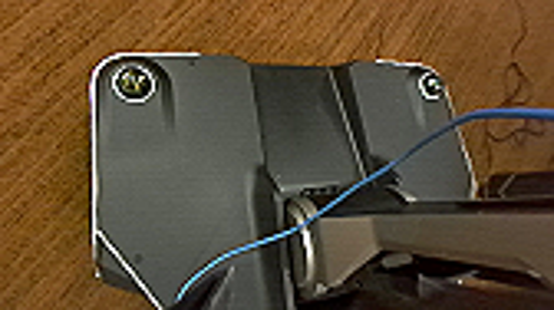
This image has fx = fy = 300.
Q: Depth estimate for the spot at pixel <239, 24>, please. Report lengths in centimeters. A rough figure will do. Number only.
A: 77
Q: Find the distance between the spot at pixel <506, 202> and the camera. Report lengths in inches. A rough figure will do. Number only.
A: 9
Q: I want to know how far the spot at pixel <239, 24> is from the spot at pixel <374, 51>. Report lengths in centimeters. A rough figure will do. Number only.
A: 42
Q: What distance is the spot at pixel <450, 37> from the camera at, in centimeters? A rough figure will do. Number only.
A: 101
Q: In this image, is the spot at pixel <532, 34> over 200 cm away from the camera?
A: No.
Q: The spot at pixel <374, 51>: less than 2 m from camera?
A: Yes.
